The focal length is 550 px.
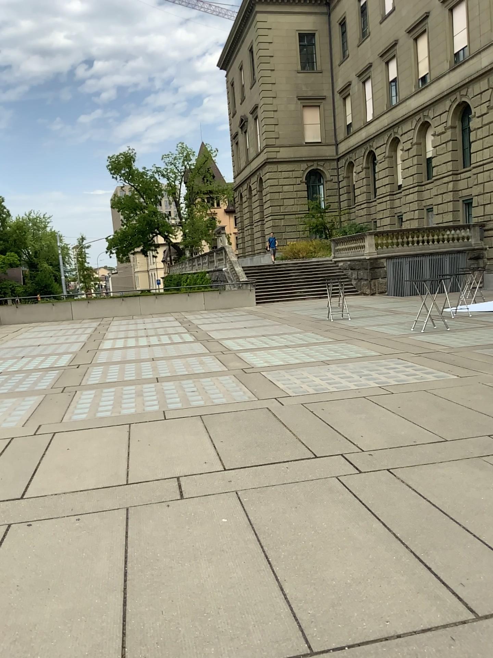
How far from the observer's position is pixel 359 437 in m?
4.77

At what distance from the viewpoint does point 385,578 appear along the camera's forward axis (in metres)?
2.64

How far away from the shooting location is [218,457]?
14.6 ft

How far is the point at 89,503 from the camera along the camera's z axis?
3.73m

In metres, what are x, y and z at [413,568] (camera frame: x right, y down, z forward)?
(0.82, 1.20, 2.71)

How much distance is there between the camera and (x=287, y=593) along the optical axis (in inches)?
101

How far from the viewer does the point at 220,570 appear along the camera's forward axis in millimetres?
2795

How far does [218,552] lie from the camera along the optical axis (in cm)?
297

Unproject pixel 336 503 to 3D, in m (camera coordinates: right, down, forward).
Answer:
(0.57, 1.13, 3.50)

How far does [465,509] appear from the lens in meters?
3.33

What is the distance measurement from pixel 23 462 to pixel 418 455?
3225 mm

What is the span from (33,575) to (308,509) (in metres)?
1.62

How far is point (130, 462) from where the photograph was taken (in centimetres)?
444

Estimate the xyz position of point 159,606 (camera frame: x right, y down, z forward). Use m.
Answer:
(-0.41, 1.29, 2.53)
